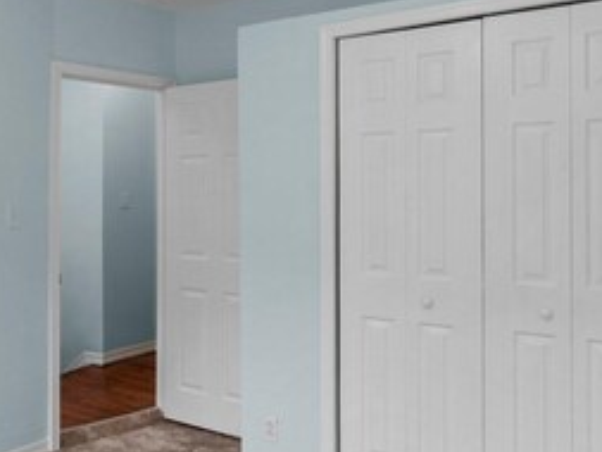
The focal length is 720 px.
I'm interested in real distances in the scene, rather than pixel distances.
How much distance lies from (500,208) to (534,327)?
450 mm

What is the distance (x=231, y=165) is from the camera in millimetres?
4054

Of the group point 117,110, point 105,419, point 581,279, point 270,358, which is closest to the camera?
point 581,279

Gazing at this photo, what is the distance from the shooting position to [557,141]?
2779 mm

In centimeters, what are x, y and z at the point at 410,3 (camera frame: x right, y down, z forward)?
(42, -90, 298)

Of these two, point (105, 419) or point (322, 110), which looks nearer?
point (322, 110)

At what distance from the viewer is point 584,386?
2.78 m

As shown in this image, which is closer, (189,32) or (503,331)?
(503,331)

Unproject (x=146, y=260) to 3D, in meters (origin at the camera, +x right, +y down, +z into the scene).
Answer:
(-1.32, 0.29, 5.94)

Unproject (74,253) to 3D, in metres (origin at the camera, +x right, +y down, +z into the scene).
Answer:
(-1.84, 0.22, 5.63)

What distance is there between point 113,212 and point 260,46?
108 inches

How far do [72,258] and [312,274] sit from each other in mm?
3061

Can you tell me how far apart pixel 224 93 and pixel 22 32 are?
1.17 meters

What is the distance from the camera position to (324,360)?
320 centimetres

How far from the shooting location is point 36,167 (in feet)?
11.6

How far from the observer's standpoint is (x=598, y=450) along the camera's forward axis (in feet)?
9.08

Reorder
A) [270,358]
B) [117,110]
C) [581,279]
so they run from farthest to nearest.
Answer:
[117,110] → [270,358] → [581,279]

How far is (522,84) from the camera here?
9.25 feet

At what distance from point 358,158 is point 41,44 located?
177 cm

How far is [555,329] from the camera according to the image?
2817 mm

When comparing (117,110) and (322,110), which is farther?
(117,110)

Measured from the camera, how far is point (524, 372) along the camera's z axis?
113 inches

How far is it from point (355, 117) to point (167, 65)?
1.77 meters
